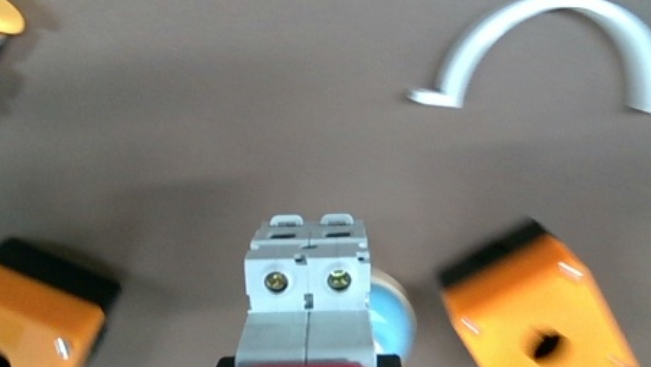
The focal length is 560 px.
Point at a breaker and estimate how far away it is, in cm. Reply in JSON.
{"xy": [305, 353], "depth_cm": 13.8}
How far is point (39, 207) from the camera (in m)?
0.334
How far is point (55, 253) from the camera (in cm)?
34.3
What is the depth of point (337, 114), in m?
0.320
